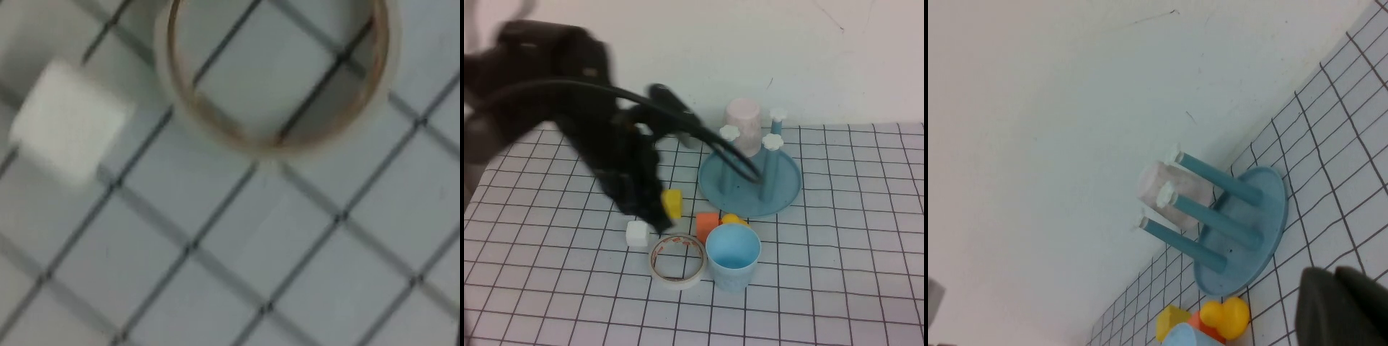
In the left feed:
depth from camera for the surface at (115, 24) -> 305 mm
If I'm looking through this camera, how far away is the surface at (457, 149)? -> 307 mm
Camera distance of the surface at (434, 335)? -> 320 mm
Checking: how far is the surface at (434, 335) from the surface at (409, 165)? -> 71 mm
